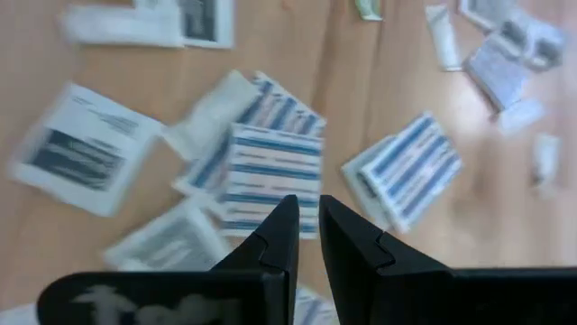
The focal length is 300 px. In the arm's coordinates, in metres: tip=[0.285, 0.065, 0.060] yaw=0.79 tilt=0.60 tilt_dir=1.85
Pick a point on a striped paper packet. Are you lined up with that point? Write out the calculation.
Striped paper packet: at (275, 112)
Spot straight below the gripper: (266, 209)
Gap right in the picture ≈ 0.005 m
Gap up in the picture ≈ 0.061 m
Picture right, in the arm's axes = (cos(yaw), sin(yaw)) = (cos(0.79), sin(0.79)) = (0.704, 0.710)
Picture up, in the arm's axes = (-sin(yaw), cos(yaw)) = (-0.710, 0.704)
Move = gap right × picture right + gap up × picture up = 0.005 × (0.704, 0.710) + 0.061 × (-0.710, 0.704) = (-0.040, 0.046) m
New position = tip + move = (0.285, 0.065) + (-0.040, 0.046) = (0.245, 0.111) m
Distance to move = √((-0.040)² + 0.046²) = 0.061 m
Lined up (within 0.02 m)? 0.061 ≥ 0.02, so no
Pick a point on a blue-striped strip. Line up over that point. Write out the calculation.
Blue-striped strip: at (385, 162)
Spot straight below the gripper: (266, 209)
Gap right in the picture ≈ 0.087 m
Gap up in the picture ≈ 0.033 m
Picture right, in the arm's axes = (cos(yaw), sin(yaw)) = (cos(0.79), sin(0.79)) = (0.704, 0.710)
Picture up, in the arm's axes = (-sin(yaw), cos(yaw)) = (-0.710, 0.704)
Move = gap right × picture right + gap up × picture up = 0.087 × (0.704, 0.710) + 0.033 × (-0.710, 0.704) = (0.038, 0.085) m
New position = tip + move = (0.285, 0.065) + (0.038, 0.085) = (0.323, 0.150) m
Distance to move = √(0.038² + 0.085²) = 0.093 m
Lined up before the move (within 0.02 m)? 0.093 ≥ 0.02, so no
